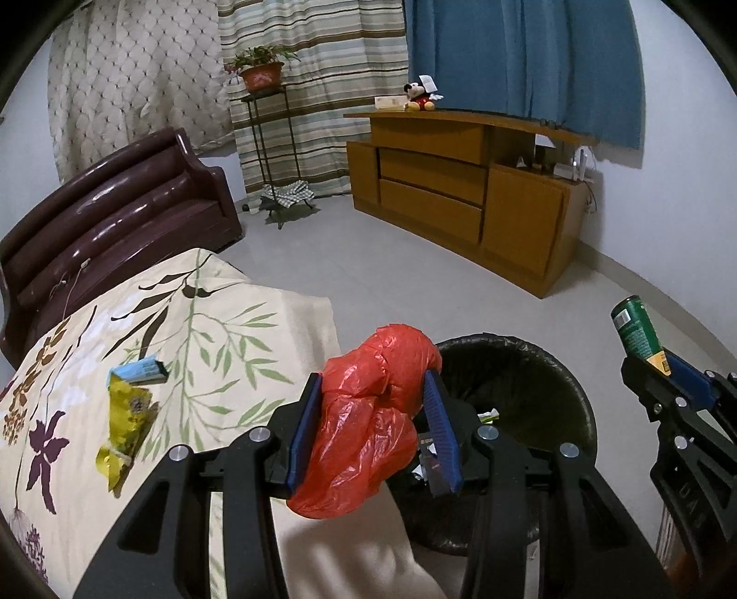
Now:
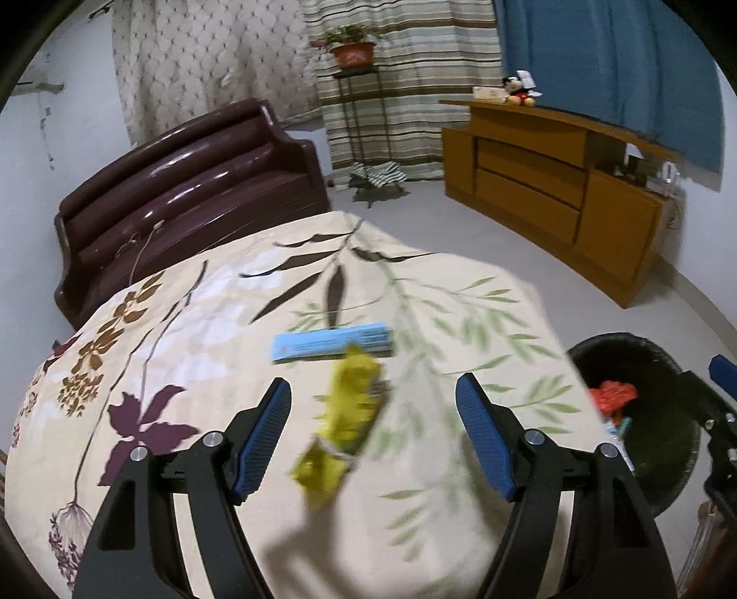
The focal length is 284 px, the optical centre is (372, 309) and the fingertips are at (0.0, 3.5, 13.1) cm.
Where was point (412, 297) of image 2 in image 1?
[193, 330]
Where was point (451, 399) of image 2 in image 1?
[187, 417]
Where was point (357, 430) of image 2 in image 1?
[125, 436]
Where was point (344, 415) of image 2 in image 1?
[114, 424]
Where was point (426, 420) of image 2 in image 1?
[171, 432]
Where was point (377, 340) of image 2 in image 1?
[152, 369]
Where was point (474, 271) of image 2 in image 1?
[253, 299]
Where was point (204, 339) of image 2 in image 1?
[78, 374]
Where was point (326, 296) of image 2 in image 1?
[146, 334]
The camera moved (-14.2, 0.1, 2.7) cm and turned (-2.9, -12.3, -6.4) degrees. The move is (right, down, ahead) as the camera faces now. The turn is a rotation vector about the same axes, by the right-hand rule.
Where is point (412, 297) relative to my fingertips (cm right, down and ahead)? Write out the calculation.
In image 1: (193, 330)
Lens distortion: too large to triangulate
Depth by eye ≈ 22.4 cm
Right of the camera = (x - centre x) * depth / focal length = (412 - 372) * 22.4 / 284 = 3.2 cm
Down from the camera = (y - centre y) * depth / focal length = (297 - 309) * 22.4 / 284 = -0.9 cm
From the fingertips = (right, down, depth) - fingertips = (3.2, -0.9, 22.4) - (0.0, 3.5, 13.1) = (3.2, -4.4, 9.3) cm
Between the fingers? no
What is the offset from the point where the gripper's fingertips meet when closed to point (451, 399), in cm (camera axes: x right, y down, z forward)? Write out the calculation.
In image 1: (187, 417)
Lens distortion: too large to triangulate
Depth by eye ≈ 15.3 cm
Right of the camera ≈ 4.5 cm
Down from the camera ≈ 5.2 cm
From the fingertips = (right, down, depth) - fingertips = (4.5, 5.2, 15.3) - (0.0, 3.5, 13.1) = (4.5, 1.7, 2.2) cm
Between the fingers? no
